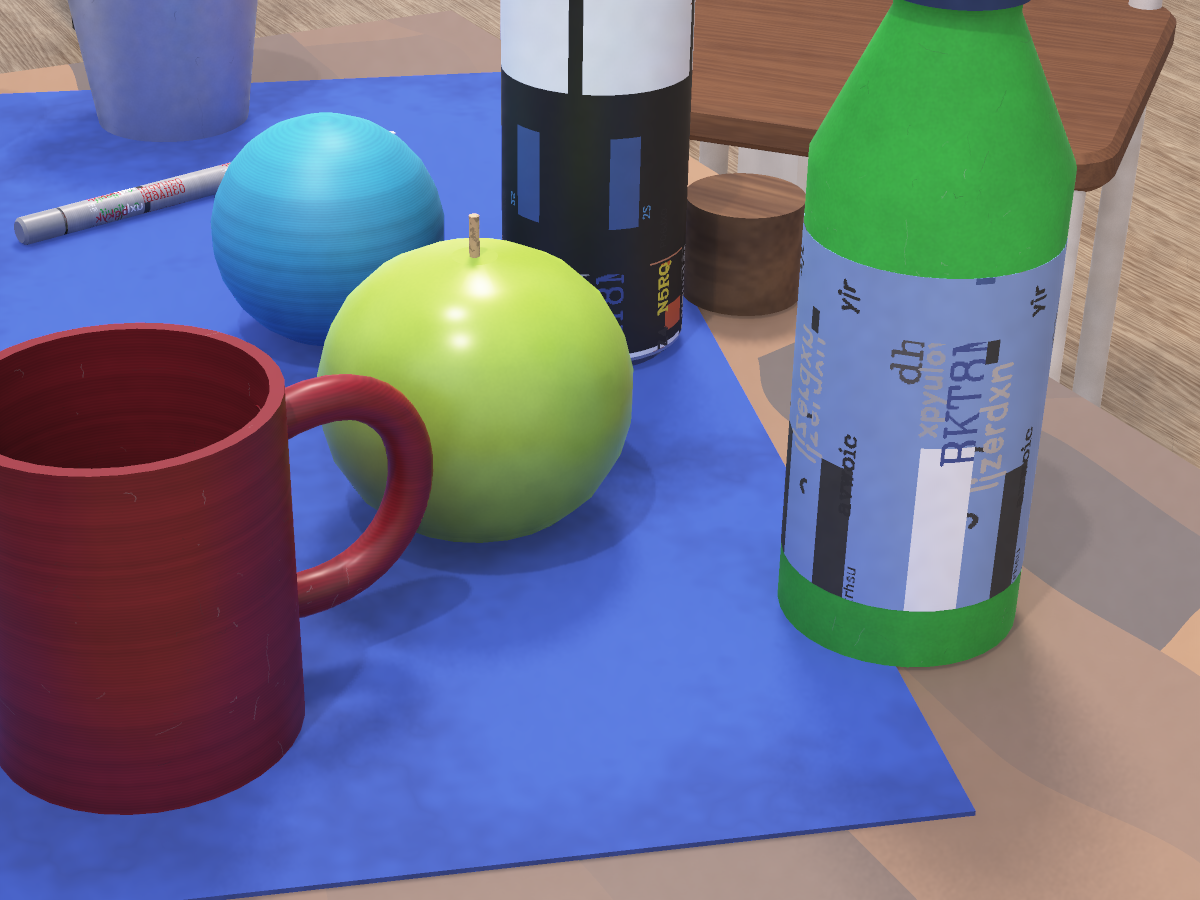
The depth of the mug near (168, 558) is 0.383 metres.
Between the spot at (893, 247) and the cylinder near (743, 244), the lens is nearest to the spot at (893, 247).
The ball near (318, 218) sits 0.554 metres from the camera.
The vector from the spot at (778, 491) to the spot at (157, 745) has a length of 0.189 metres.
Between the spot at (395, 530) and the spot at (279, 119), the more distant from the lens is the spot at (279, 119).
Of the spot at (846, 115) and the spot at (778, 491), the more distant from the viewpoint is the spot at (778, 491).
The spot at (866, 198) sits 0.411 metres from the camera.
The segment joining the cylinder near (743, 244) and the ball near (318, 218) has a length of 0.131 metres.
